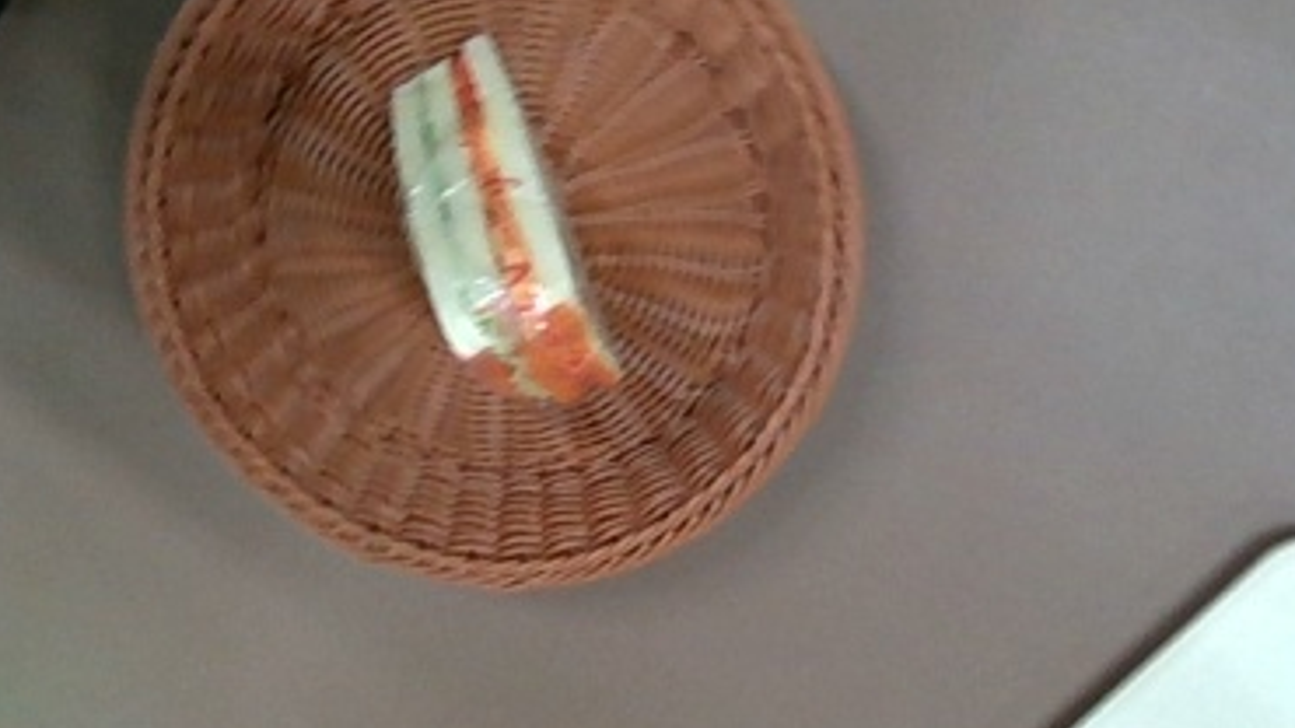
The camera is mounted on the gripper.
farther one between the sandwich at (495, 211) and the round reddish-brown wicker basket at (295, 446) ... The round reddish-brown wicker basket.
the sandwich at (495, 211) - width ... 55 mm.
the sandwich at (495, 211) size along longest axis ... 141 mm.
